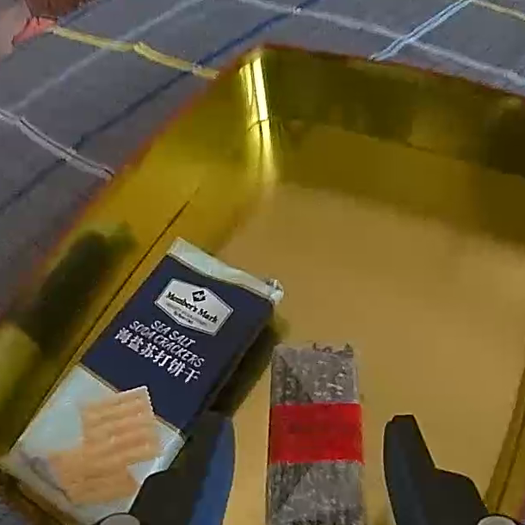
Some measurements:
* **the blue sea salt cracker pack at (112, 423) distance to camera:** 17 centimetres.
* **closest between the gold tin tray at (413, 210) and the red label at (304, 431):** The red label.
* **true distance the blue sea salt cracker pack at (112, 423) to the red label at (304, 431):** 7 centimetres.
